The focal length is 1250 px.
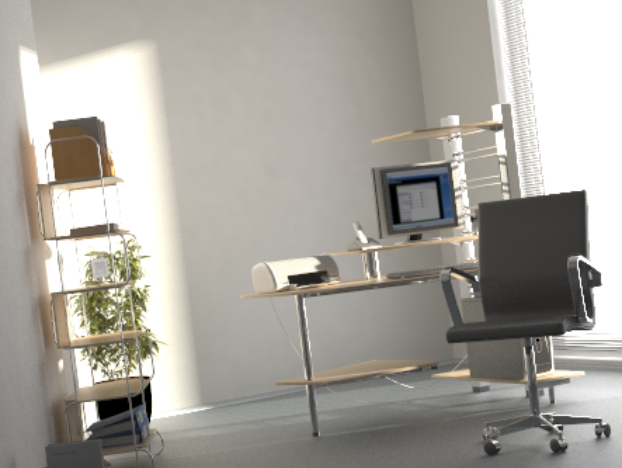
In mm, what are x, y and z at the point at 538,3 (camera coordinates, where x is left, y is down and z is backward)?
(-1372, -1393, -7725)

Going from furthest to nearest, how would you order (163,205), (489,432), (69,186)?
(163,205)
(69,186)
(489,432)

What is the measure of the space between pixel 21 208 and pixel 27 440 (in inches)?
43.7

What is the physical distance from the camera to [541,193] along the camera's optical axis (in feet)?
25.8

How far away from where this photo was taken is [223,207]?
26.0ft

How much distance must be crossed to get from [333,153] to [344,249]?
2.10 feet

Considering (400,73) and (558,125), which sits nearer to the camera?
(558,125)

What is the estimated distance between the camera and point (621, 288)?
24.2ft

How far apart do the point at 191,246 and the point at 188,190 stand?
0.35 m

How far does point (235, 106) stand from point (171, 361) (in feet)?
5.54

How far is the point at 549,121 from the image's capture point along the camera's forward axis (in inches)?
312

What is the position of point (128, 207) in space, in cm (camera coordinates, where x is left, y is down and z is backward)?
(112, -16, -760)

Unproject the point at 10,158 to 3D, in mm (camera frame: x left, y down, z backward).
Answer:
(1316, -333, -5398)

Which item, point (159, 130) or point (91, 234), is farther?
point (159, 130)

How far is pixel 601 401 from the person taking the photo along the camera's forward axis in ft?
20.6

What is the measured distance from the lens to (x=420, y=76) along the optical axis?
344 inches

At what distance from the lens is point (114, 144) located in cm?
758

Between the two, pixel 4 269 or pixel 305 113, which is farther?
pixel 305 113

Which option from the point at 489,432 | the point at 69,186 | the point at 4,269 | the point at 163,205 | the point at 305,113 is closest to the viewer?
the point at 4,269

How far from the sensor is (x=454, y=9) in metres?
8.34

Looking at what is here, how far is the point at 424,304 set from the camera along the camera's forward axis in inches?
340

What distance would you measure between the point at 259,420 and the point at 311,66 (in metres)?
2.56

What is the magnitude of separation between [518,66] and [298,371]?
93.9 inches
